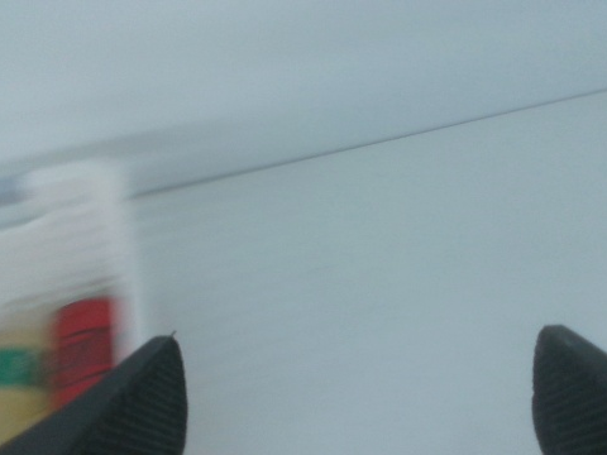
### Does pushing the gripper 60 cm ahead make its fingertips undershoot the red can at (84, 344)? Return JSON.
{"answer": false}

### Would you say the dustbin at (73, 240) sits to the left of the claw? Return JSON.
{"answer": true}

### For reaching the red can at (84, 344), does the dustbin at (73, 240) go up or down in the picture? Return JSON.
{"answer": "down"}

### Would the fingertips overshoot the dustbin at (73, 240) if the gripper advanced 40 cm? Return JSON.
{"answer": true}

